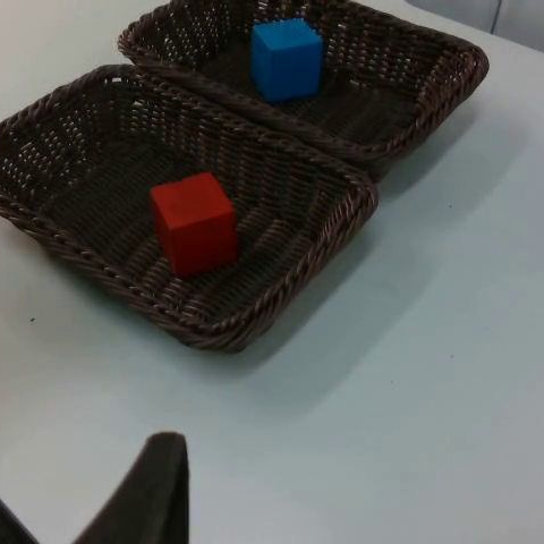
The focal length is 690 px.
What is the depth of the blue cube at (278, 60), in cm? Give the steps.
Real size ≈ 6.5 cm
Opposite edges: (252, 60), (322, 60)
Size in the image = 322 - 252 = 70 px
Distance from the camera = focal length · real size / size in the image = 690 · 6.5 / 70 = 64.1 cm
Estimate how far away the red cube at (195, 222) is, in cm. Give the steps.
Real size ≈ 6.7 cm
Opposite edges: (182, 180), (209, 268)
Size in the image = √((209 - 182)² + (268 - 180)²) = 92 px
Distance from the camera = focal length · real size / size in the image = 690 · 6.7 / 92 = 50.2 cm
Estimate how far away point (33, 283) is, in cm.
52.6
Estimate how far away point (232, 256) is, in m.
0.51
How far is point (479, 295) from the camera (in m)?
0.50
